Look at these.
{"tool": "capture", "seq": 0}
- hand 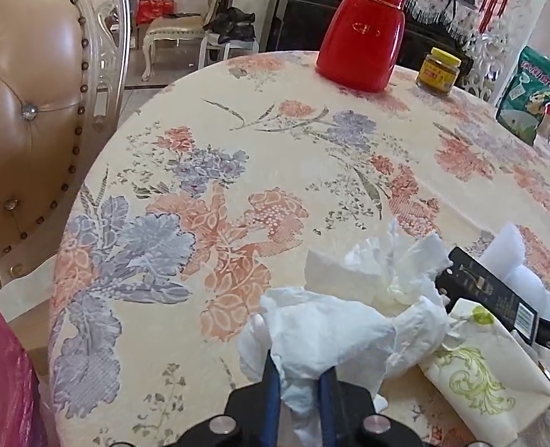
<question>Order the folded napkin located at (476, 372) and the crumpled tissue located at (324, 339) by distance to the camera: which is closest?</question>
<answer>The crumpled tissue</answer>
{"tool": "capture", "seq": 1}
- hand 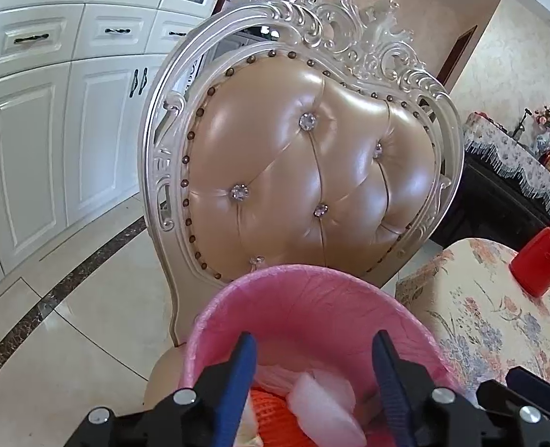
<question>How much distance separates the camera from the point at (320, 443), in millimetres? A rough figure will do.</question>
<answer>~224 mm</answer>
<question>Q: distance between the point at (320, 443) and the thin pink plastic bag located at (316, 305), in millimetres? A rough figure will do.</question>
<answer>~142 mm</answer>
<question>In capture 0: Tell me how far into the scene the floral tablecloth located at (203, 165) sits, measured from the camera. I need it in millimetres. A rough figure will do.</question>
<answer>~295 mm</answer>
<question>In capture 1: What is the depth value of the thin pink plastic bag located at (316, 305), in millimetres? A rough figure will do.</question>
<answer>~304 mm</answer>
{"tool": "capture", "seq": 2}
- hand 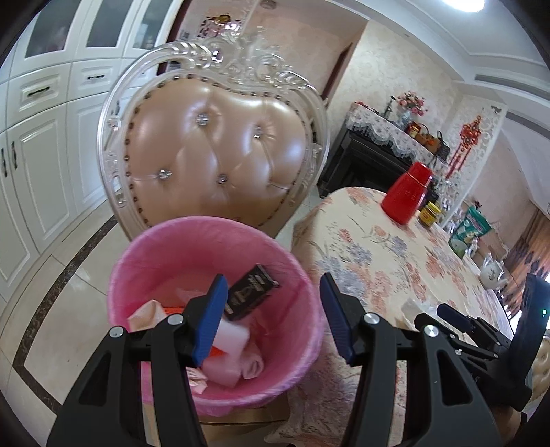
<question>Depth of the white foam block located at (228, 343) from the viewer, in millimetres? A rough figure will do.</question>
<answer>~245 mm</answer>
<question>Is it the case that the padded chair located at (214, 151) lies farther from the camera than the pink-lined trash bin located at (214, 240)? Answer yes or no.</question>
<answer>Yes</answer>
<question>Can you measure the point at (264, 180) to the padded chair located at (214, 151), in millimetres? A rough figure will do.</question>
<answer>~142 mm</answer>
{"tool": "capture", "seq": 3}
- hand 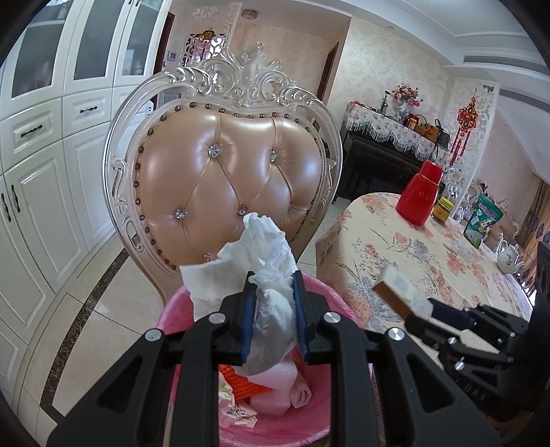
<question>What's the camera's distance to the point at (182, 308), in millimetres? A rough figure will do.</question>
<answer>~221 mm</answer>
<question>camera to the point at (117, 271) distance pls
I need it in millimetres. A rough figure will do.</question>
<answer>~1002 mm</answer>
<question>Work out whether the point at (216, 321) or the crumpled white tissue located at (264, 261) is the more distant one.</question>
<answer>The crumpled white tissue located at (264, 261)</answer>
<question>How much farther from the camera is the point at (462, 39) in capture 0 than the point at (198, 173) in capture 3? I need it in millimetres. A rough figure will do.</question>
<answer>1787 mm</answer>
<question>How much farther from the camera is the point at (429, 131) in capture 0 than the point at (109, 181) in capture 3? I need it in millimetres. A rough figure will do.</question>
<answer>225 mm</answer>
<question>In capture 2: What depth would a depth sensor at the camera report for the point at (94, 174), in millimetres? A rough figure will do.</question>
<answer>~954 mm</answer>
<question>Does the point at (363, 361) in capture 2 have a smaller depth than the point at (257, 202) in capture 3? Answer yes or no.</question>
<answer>Yes</answer>
